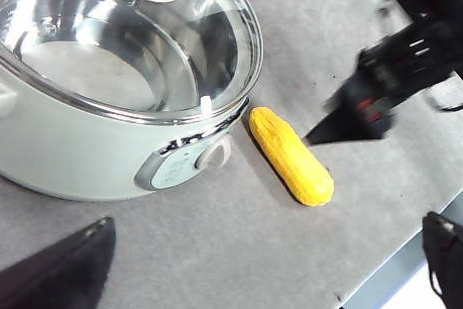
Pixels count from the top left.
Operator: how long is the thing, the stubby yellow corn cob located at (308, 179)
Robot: About 13.3 cm.
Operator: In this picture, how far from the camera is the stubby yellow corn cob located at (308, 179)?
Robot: About 50.2 cm.
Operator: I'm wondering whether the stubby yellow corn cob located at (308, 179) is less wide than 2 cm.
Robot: No.
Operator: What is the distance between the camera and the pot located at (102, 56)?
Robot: About 46.5 cm.
